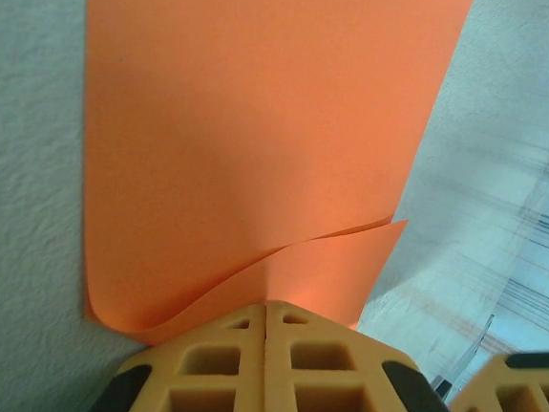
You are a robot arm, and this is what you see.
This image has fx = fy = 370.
### Where in the image can you see the paper? Don't guess: give 'None' if it isn't shown.
(263,119)

